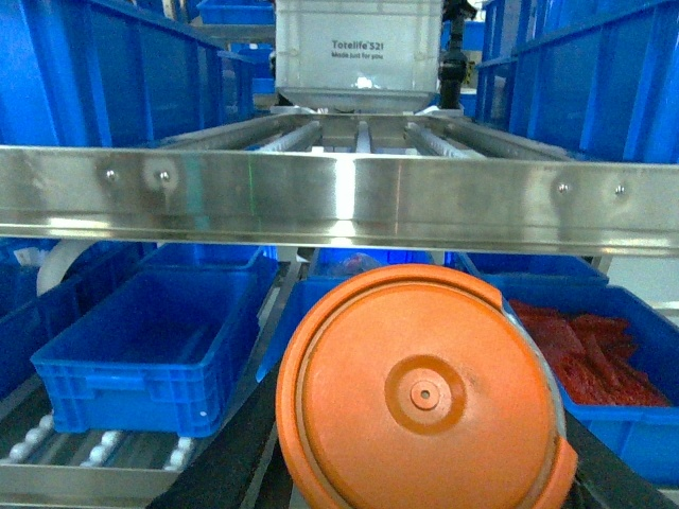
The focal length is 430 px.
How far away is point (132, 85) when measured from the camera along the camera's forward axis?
51.9 cm

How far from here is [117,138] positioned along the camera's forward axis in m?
0.496

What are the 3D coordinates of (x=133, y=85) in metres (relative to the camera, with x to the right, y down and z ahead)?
(-0.262, -0.219, 0.519)

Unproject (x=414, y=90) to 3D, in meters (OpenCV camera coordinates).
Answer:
(0.158, -0.411, 1.005)

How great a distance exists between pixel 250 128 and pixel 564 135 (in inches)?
21.88

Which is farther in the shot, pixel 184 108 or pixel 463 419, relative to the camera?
pixel 184 108

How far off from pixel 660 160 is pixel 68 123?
60.6cm

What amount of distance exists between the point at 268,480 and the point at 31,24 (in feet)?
1.654

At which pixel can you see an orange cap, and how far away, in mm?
(424,398), 65 mm

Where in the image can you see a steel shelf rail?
(340, 200)

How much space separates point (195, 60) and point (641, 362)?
112.0 centimetres

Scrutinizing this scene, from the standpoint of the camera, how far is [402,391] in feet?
0.216

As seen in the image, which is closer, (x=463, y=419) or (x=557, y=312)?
(x=463, y=419)

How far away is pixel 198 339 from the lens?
43.09 inches

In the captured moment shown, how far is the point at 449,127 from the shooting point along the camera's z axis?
1108 mm

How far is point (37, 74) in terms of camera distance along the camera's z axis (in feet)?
1.351

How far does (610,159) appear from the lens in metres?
0.487

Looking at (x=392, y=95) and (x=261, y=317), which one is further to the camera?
(x=261, y=317)

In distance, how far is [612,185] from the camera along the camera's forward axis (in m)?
0.418
